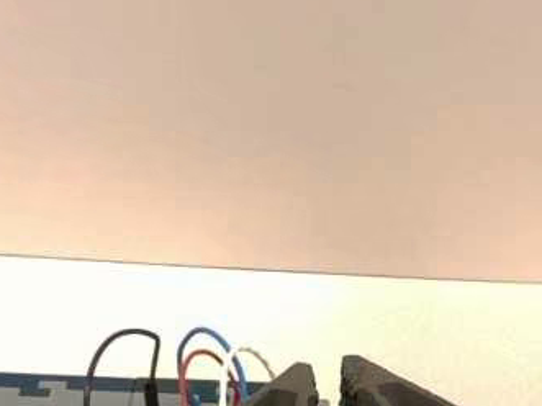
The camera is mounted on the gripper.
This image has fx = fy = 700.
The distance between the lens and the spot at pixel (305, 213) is 55.0 cm.
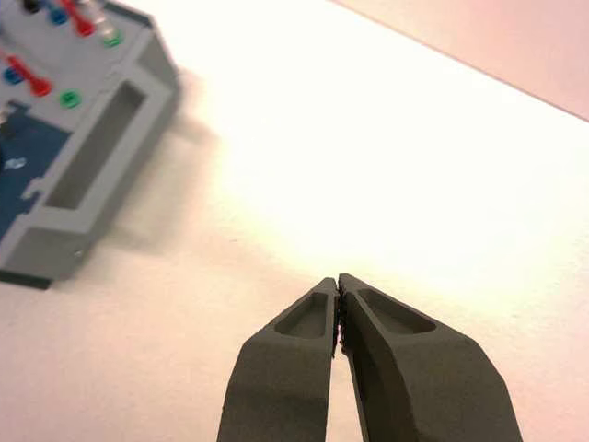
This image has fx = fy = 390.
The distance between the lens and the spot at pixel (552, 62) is 34.6 cm.
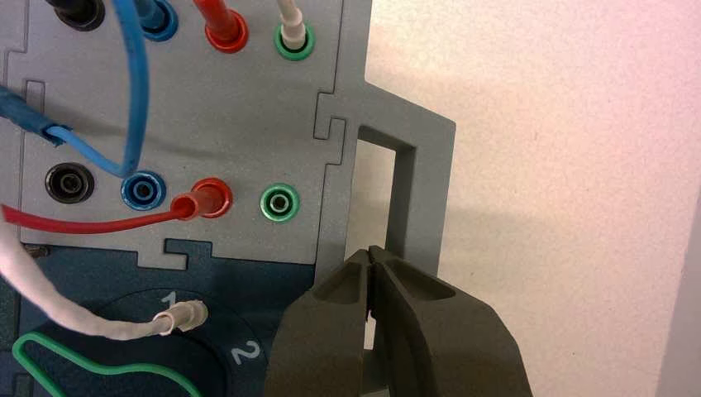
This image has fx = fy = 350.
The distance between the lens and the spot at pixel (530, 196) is 21.6 cm.
